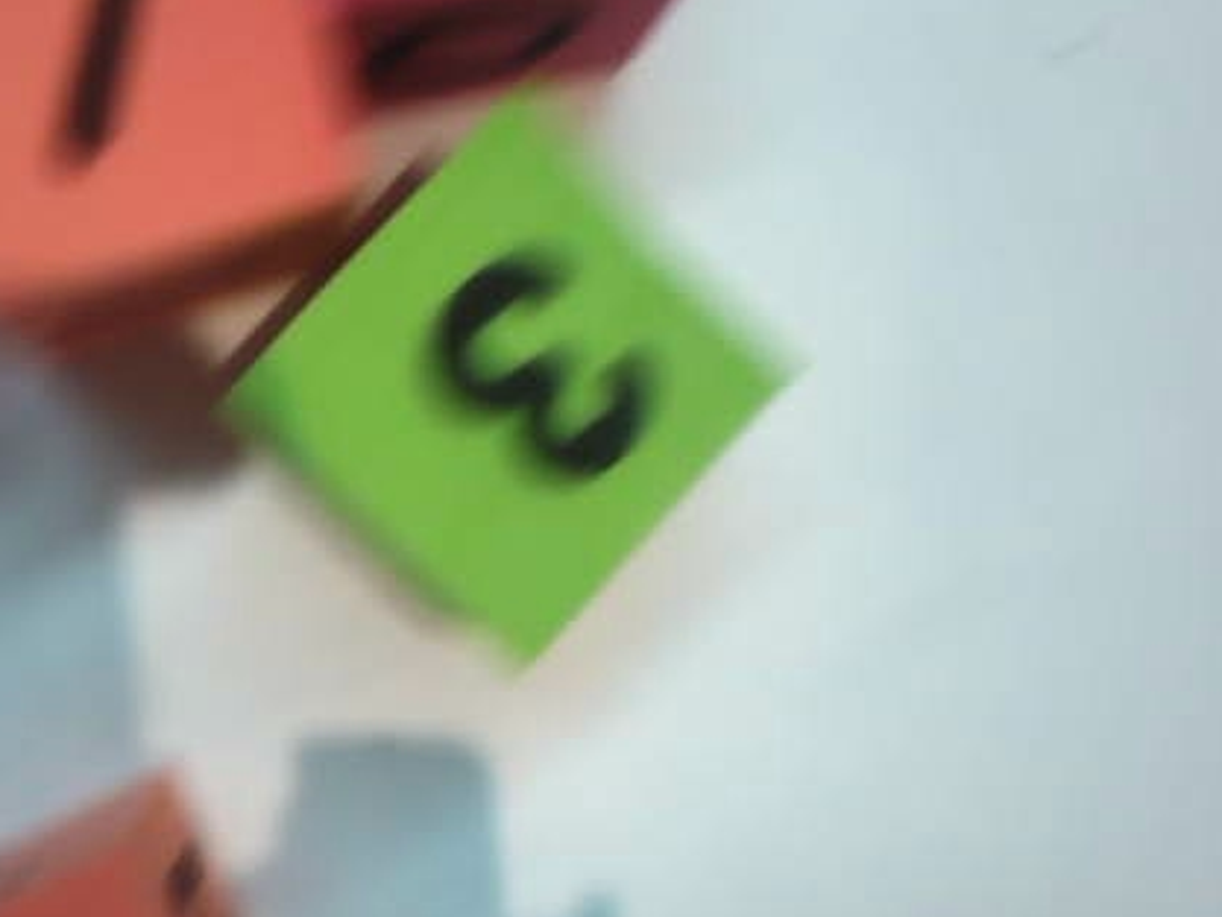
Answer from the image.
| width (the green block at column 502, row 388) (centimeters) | 4.9 |
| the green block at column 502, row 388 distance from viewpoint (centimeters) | 16.2 |
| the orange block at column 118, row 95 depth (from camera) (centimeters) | 15.6 |
